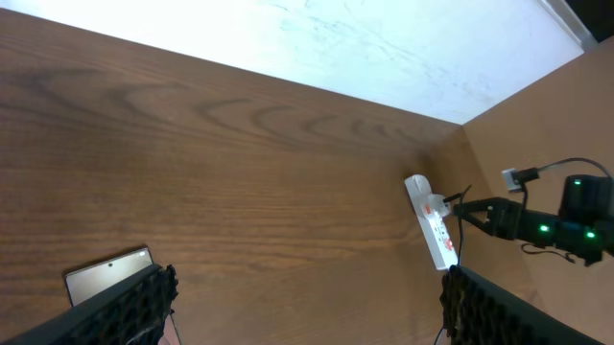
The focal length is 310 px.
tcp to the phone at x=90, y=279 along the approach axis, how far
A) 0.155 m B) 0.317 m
A) 0.155 m
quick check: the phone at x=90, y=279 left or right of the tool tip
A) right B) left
B) left
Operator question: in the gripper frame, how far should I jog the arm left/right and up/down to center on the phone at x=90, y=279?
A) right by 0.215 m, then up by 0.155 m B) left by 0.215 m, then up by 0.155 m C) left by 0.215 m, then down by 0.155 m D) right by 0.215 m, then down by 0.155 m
C) left by 0.215 m, then down by 0.155 m
